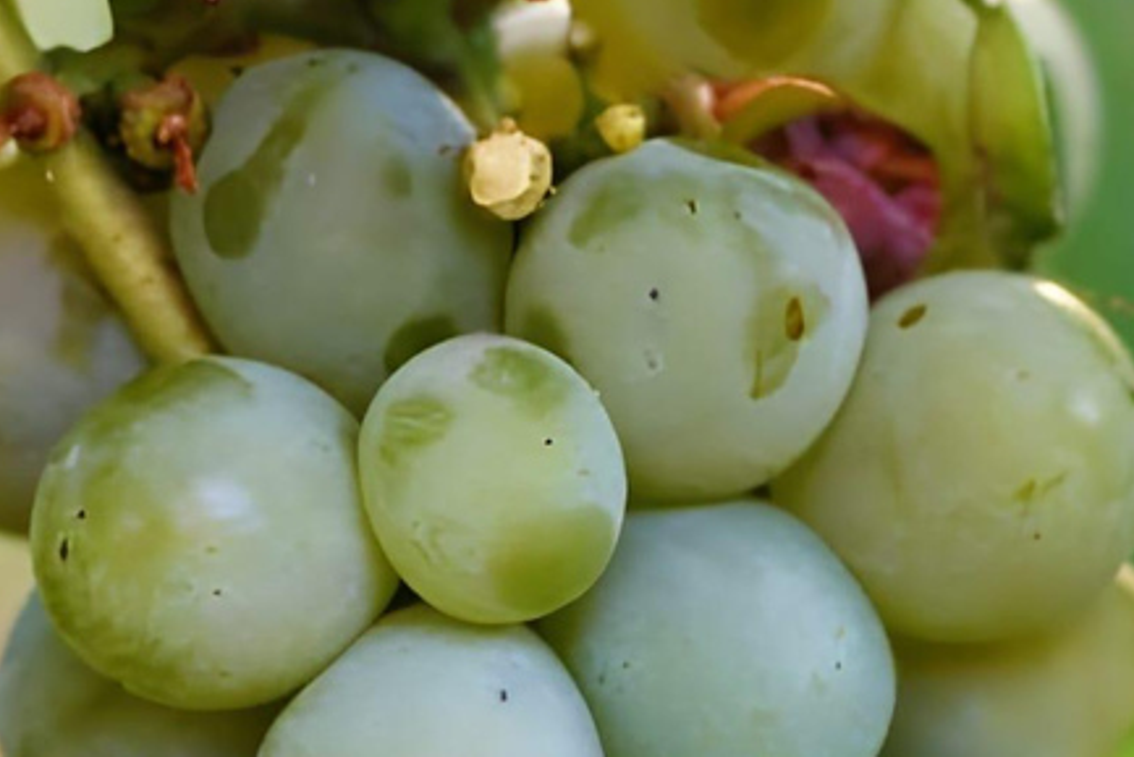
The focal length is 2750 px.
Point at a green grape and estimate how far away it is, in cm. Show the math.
Position in the image: (983, 459)
Edge pixels: (915, 635), (1051, 284)
Size in the image = √((1051 − 915)² + (635 − 284)²) = 376 px
Actual size ≈ 1.6 cm
Distance from the camera = focal length × actual size / size in the image = 2750 × 1.6 / 376 = 11.7 cm
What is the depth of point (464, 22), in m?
0.126
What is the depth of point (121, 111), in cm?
11.4
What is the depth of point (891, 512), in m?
0.115
